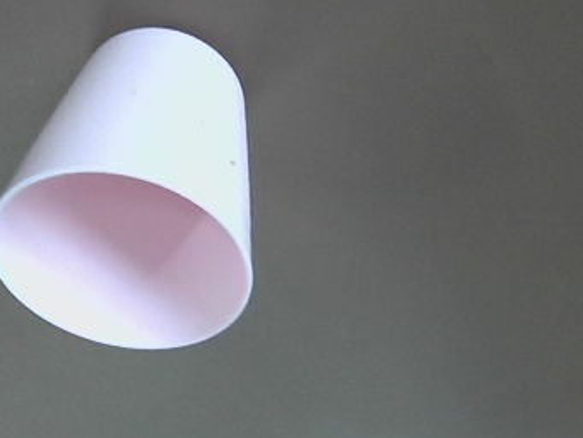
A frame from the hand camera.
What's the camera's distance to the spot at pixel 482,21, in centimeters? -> 24.7
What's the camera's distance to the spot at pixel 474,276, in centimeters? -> 32.8
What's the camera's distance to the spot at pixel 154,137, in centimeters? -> 21.0
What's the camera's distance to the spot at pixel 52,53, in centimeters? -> 26.3
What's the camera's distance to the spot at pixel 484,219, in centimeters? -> 30.5
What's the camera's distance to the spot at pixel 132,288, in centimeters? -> 25.9
